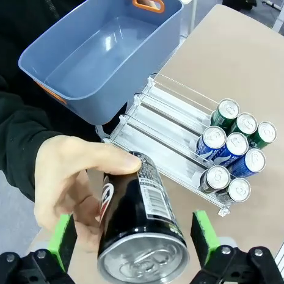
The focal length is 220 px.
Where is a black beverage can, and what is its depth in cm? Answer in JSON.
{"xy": [143, 225], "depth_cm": 10.8}
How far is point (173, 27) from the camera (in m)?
0.336
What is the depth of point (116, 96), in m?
0.331
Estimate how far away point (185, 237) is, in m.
0.525
